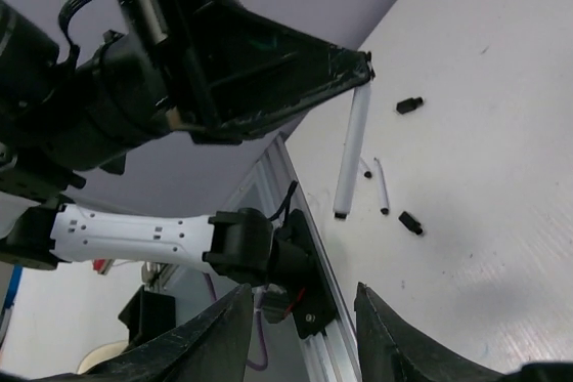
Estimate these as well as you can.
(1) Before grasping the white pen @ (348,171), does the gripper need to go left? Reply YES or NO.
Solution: NO
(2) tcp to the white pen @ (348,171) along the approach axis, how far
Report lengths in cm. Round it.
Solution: 9
